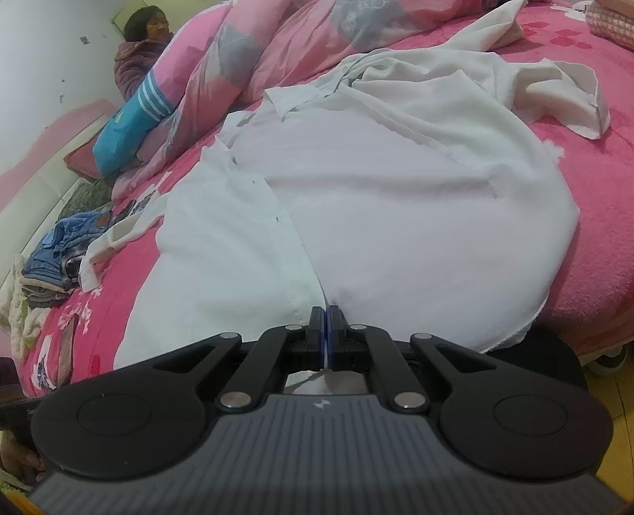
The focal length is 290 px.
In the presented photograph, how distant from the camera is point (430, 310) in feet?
0.425

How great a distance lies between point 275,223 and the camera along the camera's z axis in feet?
0.789

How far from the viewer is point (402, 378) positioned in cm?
6.4

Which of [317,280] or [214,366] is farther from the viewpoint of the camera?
[317,280]

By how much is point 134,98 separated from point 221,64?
32.1 centimetres

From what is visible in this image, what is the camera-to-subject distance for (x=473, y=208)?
144mm

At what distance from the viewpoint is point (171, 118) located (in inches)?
28.36

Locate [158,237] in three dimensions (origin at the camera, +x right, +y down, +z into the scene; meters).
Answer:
(-0.218, -0.009, 0.355)

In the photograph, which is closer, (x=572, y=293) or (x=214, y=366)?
(x=214, y=366)

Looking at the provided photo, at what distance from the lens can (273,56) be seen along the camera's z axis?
631mm

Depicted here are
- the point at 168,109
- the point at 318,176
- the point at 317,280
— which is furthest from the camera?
the point at 168,109

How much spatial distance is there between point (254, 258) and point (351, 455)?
18.1 cm

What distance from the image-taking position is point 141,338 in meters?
0.221

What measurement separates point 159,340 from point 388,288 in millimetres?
181

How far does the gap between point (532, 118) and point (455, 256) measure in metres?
0.137

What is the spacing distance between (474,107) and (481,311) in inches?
5.39

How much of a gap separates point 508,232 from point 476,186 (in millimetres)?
38

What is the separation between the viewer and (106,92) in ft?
4.386

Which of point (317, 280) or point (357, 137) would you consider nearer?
point (317, 280)

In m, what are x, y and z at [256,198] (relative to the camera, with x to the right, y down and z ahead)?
(-0.063, -0.045, 0.283)

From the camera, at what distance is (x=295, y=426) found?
50 mm

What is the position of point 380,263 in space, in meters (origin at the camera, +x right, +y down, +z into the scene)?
(0.033, 0.010, 0.160)

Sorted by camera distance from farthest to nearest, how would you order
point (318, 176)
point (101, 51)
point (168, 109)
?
point (101, 51)
point (168, 109)
point (318, 176)
